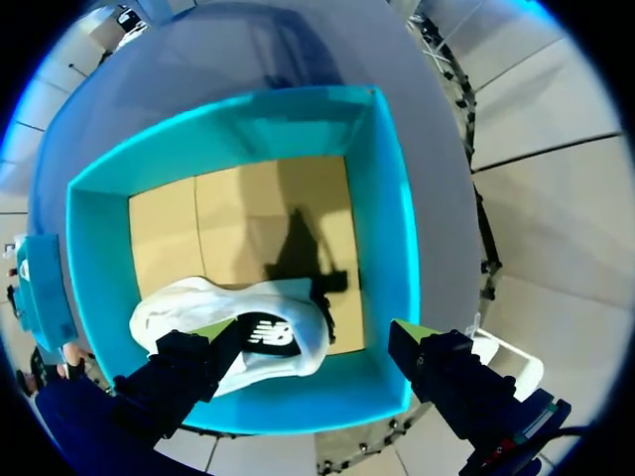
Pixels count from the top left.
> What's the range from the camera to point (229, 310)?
174 mm
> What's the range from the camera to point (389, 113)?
132 mm
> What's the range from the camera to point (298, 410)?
174 mm
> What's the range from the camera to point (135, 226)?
250 mm
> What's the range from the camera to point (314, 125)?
183 mm
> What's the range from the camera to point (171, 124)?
122 mm
